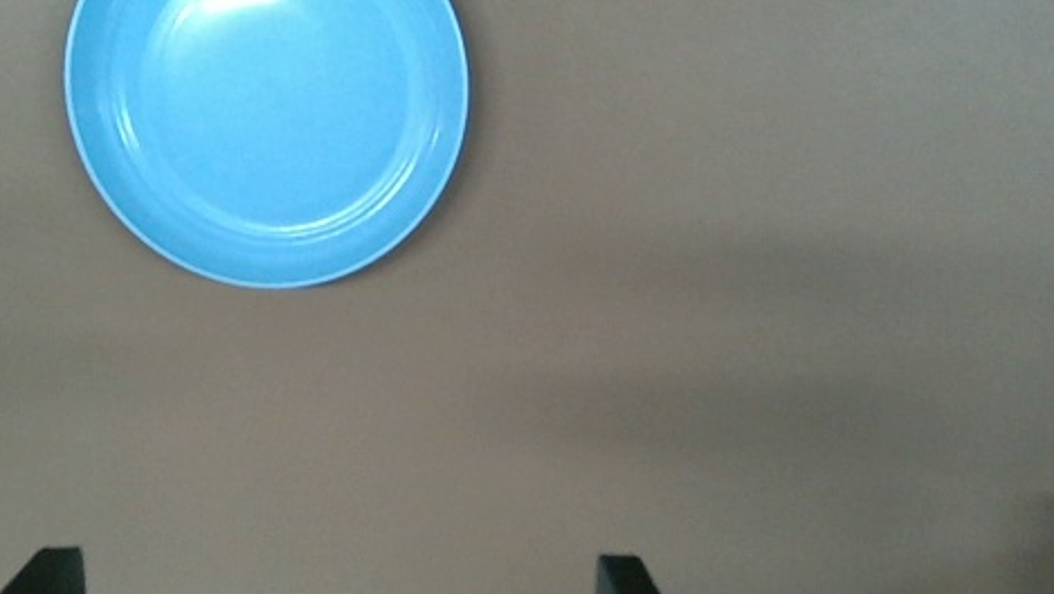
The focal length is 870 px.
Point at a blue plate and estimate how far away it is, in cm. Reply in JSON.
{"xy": [268, 82], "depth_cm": 44.2}
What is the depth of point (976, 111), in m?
0.437
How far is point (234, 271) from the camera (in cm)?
45.7
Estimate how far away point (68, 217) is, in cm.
46.8
